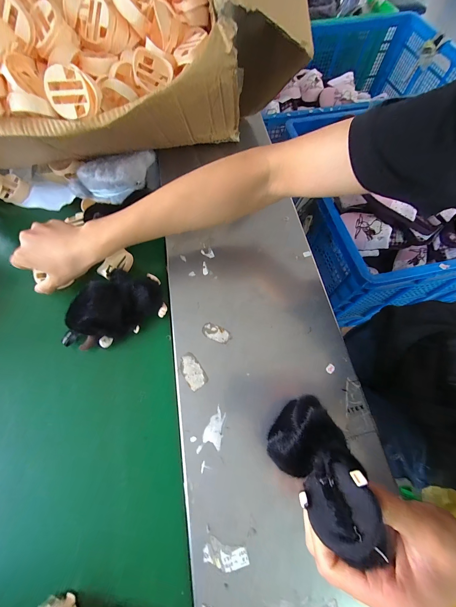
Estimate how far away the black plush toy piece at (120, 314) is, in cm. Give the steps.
Edges: (62, 341), (162, 291)
Real span ≈ 16.5 cm
Span in pixels = √((162 - 62)² + (341 - 291)²) = 112 px
Focal length ≈ 240 px
Distance = focal length × real span / span in pixels = 240 × 16.5 / 112 = 35.4 cm
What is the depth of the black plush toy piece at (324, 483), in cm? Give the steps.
Edges: (286, 404), (383, 567)
Real span ≈ 16.5 cm
Span in pixels = √((383 - 286)² + (567 - 404)²) = 190 px
Distance = focal length × real span / span in pixels = 240 × 16.5 / 190 = 20.8 cm
